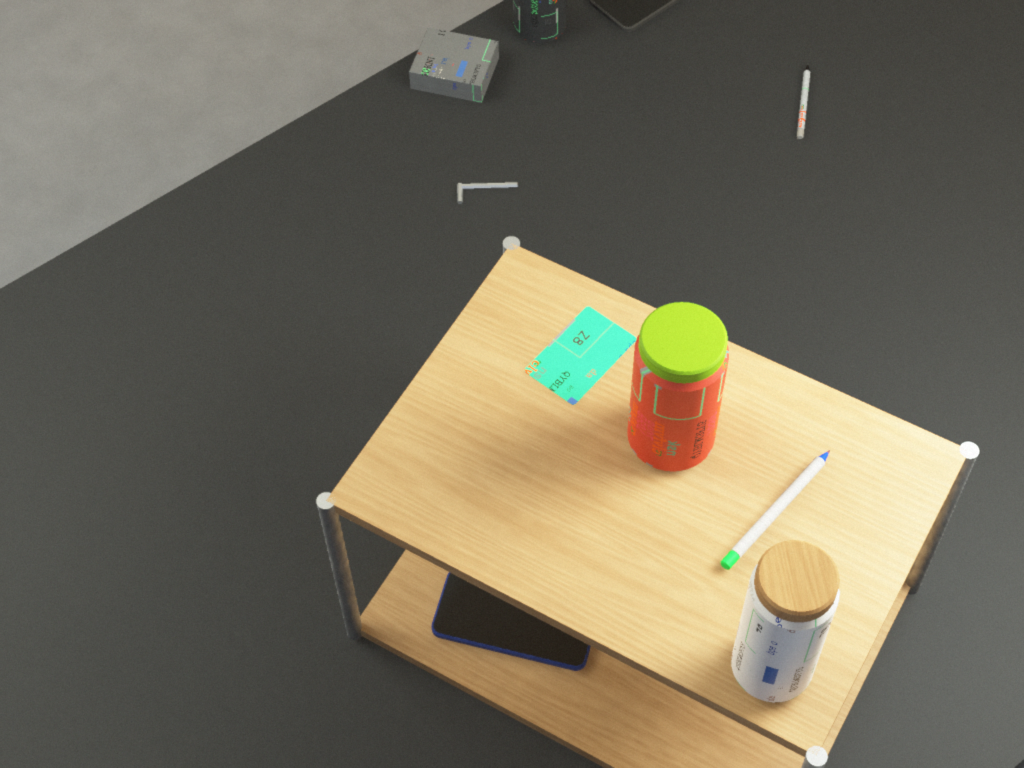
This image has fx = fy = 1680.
Q1. distance camera the pen @ (803, 103)
A1. Approximately 1.87 m.

Q2. The phone @ (502, 627) — depth?
A2. Approximately 1.52 m.

Q3. In this image, which is closer: the jar @ (677, 386) or the box @ (454, 65)?
A3. The jar.

Q4. How far is the spot at (132, 73) from me, looking through this camera?
A4. Approximately 2.89 m.

